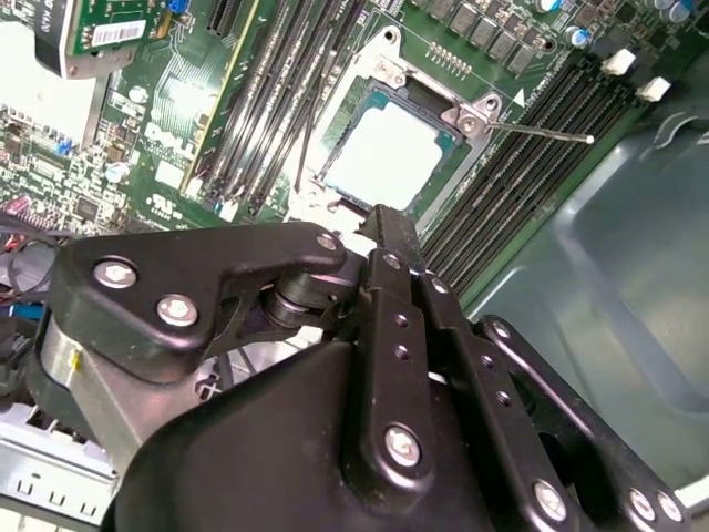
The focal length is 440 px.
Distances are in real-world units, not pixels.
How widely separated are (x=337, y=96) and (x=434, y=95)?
0.151 ft

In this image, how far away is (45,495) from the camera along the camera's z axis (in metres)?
0.26

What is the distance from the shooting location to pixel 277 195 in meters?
0.24

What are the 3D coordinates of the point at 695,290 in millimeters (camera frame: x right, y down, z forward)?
(114, 10, 145)

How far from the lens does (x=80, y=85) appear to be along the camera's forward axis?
8.12 inches

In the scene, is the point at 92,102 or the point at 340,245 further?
the point at 92,102

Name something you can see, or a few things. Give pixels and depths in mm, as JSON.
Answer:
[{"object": "light", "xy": [388, 156], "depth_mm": 214}]

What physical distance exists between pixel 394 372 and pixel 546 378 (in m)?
0.05

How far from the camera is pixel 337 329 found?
0.397 feet

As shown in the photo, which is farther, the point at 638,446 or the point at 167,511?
the point at 638,446

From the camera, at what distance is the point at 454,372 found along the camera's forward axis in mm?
96

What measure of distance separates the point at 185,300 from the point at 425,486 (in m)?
0.05

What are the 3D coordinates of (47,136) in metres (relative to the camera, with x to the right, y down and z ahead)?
(-0.162, -0.066, 0.230)

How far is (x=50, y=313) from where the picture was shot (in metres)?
0.07

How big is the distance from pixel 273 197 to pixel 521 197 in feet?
0.43

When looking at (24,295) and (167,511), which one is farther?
(24,295)

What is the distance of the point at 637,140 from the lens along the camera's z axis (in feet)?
0.68

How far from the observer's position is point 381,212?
16.1cm
